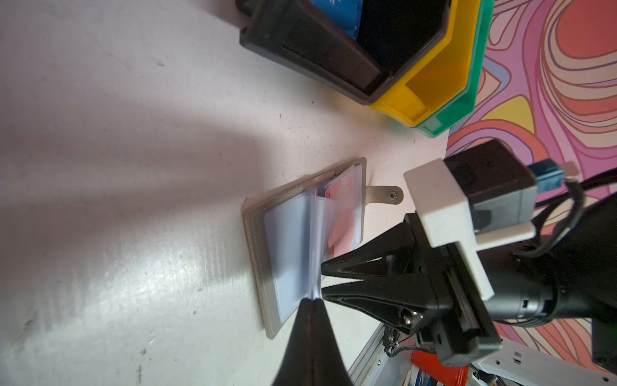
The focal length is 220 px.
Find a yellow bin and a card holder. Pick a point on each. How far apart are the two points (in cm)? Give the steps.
Yellow bin: at (433, 82), depth ≈ 24.9 cm
Card holder: at (386, 195), depth ≈ 26.3 cm
Offset across the image ≈ 13.1 cm
Depth offset = 26.3 - 24.9 = 1.4 cm
Straight-line distance = √(offset across the image² + depth offset²) = √(13.1² + 1.4²) = 13.2 cm
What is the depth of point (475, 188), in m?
0.09
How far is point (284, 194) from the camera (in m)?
0.16
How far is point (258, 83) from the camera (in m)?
0.13
